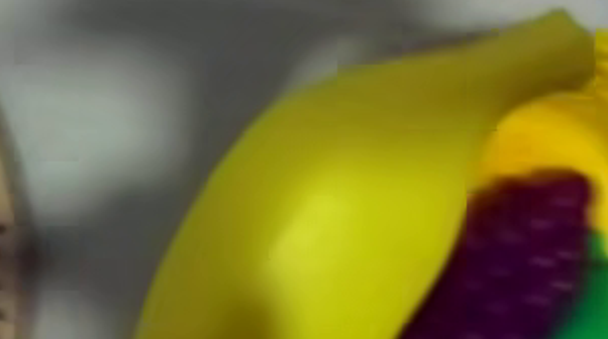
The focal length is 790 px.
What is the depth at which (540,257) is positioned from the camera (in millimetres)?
297

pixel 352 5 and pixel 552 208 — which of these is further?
pixel 352 5

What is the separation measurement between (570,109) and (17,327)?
9.98 inches

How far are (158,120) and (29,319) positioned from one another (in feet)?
0.334

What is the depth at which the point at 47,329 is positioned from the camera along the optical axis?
31.7cm

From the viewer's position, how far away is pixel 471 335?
0.291m

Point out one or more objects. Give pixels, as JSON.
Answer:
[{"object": "banana", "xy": [269, 335]}]

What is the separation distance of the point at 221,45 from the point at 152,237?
86 millimetres

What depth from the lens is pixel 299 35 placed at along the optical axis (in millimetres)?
332

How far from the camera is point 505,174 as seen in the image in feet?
1.095

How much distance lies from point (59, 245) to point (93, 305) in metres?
0.030

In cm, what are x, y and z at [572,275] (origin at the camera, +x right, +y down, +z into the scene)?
(10.9, 4.1, 30.2)

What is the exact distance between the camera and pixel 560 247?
0.985 ft

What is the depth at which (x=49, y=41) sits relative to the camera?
1.051 ft

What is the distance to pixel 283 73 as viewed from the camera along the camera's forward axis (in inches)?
13.03

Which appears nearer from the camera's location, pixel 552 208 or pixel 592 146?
pixel 552 208

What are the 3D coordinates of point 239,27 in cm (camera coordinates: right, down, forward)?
(-2.7, -6.1, 32.9)
